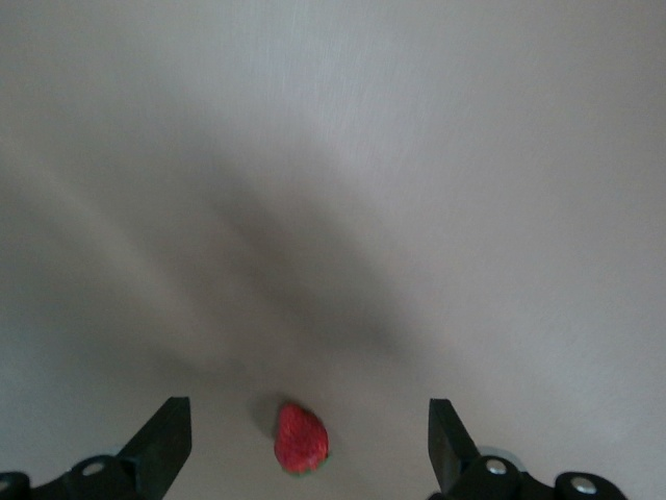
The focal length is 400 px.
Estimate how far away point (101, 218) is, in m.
0.20
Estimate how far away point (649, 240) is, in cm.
22.8
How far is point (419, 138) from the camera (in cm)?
20.3
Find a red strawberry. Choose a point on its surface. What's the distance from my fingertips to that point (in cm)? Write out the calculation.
Where the fingertips would meet: at (310, 407), depth ≈ 16.4 cm
Red strawberry: at (302, 440), depth ≈ 22.7 cm
Forward = object depth - fingertip depth = 22.7 - 16.4 = 6.3 cm
Right of the fingertips ≈ -0.9 cm
Down from the fingertips ≈ 4.2 cm
Distance = √(forward² + right² + down²) = √(6.3² + (-0.9)² + 4.2²) = 7.6 cm
